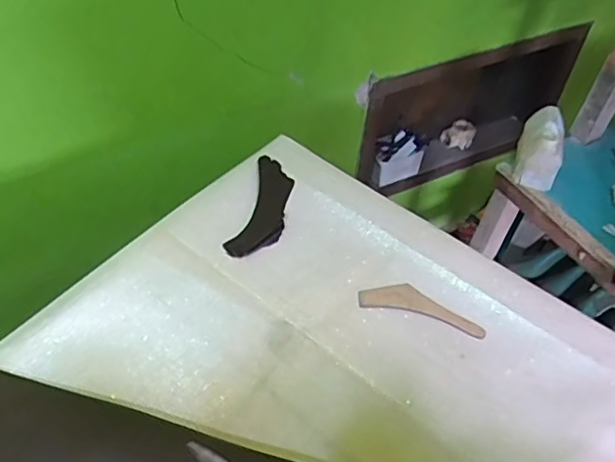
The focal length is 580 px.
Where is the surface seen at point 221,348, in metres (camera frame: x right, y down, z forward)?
(-0.097, 0.134, 0.655)

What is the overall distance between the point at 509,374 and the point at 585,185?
1.734 feet

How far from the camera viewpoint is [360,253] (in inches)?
29.38

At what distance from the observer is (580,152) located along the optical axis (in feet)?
3.641

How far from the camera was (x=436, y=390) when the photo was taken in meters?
0.639

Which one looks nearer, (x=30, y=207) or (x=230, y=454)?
(x=230, y=454)

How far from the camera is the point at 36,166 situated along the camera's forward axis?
106.3 centimetres

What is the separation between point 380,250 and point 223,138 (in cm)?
60.2

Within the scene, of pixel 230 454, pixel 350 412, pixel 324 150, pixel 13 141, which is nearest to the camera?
pixel 230 454

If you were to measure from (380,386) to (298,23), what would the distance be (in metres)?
0.749

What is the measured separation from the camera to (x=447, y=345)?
26.56 inches

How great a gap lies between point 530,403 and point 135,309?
1.509 ft

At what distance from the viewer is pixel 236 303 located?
2.306ft

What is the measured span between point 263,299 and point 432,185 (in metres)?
1.011

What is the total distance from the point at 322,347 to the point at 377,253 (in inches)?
6.02

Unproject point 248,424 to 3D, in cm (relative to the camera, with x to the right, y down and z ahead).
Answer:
(-6.2, 20.1, 60.0)

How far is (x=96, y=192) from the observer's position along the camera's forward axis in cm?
117.4

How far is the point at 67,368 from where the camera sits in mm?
629

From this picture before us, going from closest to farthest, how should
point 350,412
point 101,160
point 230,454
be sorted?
point 230,454 < point 350,412 < point 101,160

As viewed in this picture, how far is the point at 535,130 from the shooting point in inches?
40.02

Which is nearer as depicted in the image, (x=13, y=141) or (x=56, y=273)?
(x=13, y=141)

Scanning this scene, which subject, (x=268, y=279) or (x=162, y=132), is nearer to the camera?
(x=268, y=279)

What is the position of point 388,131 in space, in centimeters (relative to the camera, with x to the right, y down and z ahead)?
(21.5, -26.4, 153.6)
